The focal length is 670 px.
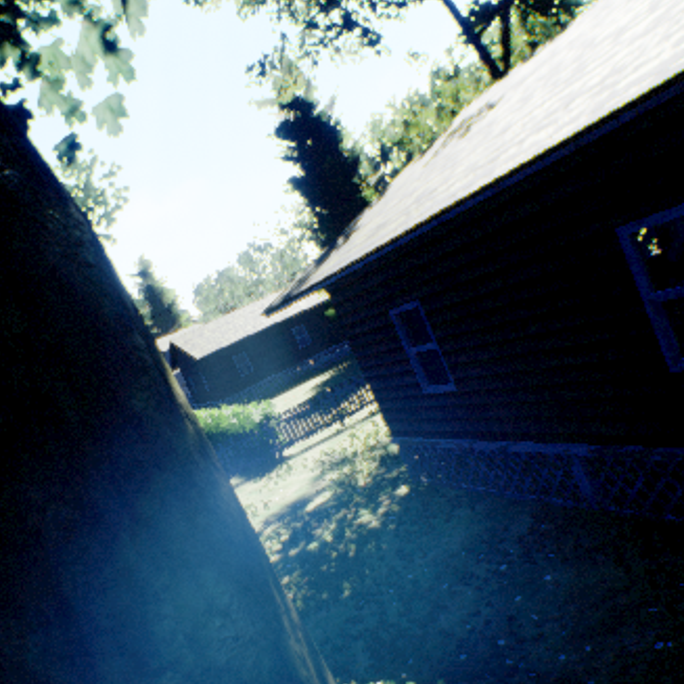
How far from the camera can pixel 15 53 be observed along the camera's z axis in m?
9.08

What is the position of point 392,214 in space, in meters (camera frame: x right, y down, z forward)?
(0.67, -1.82, 10.31)

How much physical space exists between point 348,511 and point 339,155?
36394mm

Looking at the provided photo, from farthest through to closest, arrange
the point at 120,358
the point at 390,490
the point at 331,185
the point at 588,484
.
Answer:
the point at 331,185 → the point at 390,490 → the point at 588,484 → the point at 120,358

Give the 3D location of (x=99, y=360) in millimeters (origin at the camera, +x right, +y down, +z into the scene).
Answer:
(-846, 68, 2241)

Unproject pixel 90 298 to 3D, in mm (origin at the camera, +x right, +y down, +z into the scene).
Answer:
(-914, -155, 2360)

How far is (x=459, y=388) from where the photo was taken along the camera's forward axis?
1100 cm

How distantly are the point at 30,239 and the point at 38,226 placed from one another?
7 centimetres

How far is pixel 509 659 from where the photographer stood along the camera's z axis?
683 centimetres

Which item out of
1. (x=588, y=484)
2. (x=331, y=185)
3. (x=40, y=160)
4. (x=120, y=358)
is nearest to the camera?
(x=120, y=358)

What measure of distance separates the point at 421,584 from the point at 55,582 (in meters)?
7.99

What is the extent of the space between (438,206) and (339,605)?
5.69 m

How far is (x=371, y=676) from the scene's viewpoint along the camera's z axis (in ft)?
24.3

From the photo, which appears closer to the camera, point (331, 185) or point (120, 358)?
point (120, 358)

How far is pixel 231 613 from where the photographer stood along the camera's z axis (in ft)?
7.17

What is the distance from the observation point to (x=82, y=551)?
6.51ft

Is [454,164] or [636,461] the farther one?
[454,164]

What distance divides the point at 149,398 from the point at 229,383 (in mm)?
45973

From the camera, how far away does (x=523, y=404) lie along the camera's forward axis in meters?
9.75

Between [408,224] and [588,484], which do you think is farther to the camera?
[588,484]

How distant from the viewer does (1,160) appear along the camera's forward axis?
2.30 metres

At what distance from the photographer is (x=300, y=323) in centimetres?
5033

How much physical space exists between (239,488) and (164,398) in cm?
1881
